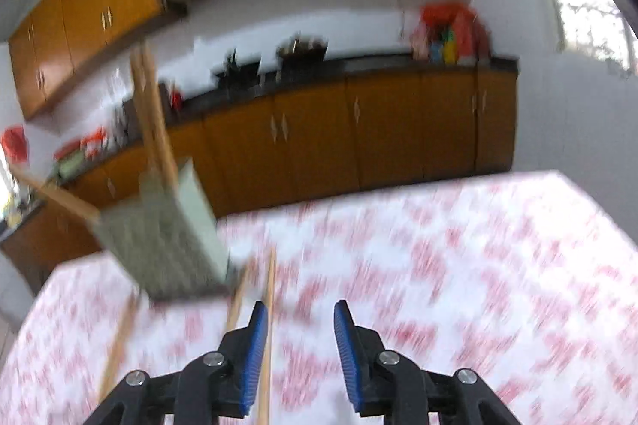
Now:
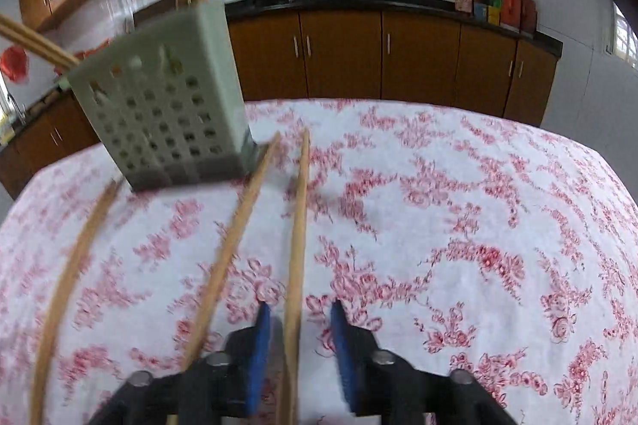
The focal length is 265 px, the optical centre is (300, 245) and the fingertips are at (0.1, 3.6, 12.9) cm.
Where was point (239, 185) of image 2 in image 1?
[227, 300]
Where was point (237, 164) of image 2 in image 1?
[223, 286]
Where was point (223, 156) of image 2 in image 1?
[213, 282]
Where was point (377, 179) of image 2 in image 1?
[325, 284]
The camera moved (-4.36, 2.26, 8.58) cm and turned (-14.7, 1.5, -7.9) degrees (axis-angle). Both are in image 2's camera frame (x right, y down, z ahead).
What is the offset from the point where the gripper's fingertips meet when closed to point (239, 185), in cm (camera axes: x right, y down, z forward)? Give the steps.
In image 1: (227, 300)
Lens distortion: too large to triangulate
Depth by eye: about 20.2 cm
Right of the camera: about -4.9 cm
Down from the camera: about -4.8 cm
Offset = (right, down, depth) - fingertips = (-4.9, -4.8, 20.2) - (0.1, 3.6, 12.9) = (-5.0, -8.4, 7.3) cm
Would closing now pinch that exact spot? no
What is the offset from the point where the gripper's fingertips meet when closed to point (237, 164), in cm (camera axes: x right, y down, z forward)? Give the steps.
In image 1: (223, 286)
Lens distortion: too large to triangulate
Depth by eye: about 20.0 cm
Right of the camera: about -5.1 cm
Down from the camera: about -6.5 cm
Offset = (right, down, depth) - fingertips = (-5.1, -6.5, 20.0) - (0.1, 3.6, 12.9) = (-5.2, -10.1, 7.1) cm
Would closing now pinch that exact spot? no
